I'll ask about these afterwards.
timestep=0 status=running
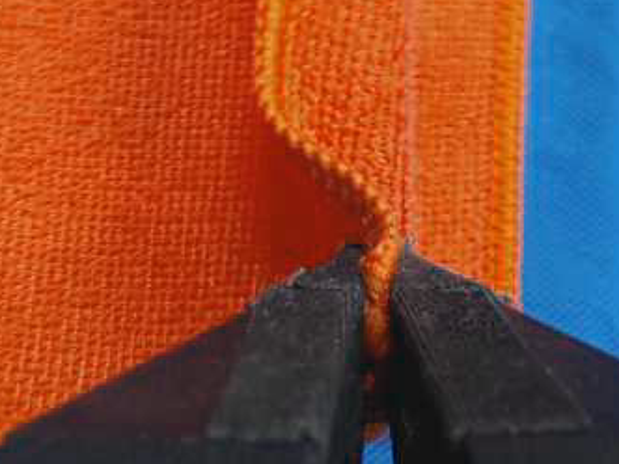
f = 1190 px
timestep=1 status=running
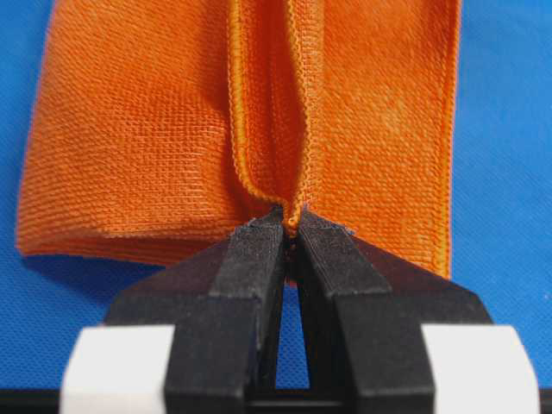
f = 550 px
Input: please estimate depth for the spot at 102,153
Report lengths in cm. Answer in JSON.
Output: {"result_cm": 17.4}
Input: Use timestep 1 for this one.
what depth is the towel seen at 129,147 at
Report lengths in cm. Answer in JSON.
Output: {"result_cm": 17.5}
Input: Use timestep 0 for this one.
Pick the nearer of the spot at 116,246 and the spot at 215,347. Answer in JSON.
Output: {"result": "spot at 215,347"}
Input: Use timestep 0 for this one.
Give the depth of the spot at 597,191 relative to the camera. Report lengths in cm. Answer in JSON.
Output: {"result_cm": 21.7}
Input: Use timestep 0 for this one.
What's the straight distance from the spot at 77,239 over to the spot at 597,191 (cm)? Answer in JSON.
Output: {"result_cm": 9.4}
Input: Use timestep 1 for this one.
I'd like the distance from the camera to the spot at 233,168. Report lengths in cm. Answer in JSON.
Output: {"result_cm": 17.5}
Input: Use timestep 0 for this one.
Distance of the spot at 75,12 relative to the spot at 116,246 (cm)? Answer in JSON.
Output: {"result_cm": 4.0}
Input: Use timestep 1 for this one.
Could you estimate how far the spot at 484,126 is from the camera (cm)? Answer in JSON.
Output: {"result_cm": 20.5}
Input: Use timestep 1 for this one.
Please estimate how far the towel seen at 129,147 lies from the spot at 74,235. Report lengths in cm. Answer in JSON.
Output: {"result_cm": 3.3}
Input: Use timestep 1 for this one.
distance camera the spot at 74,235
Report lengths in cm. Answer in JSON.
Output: {"result_cm": 17.1}
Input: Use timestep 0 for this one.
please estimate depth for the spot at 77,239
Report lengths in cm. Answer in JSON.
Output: {"result_cm": 18.8}
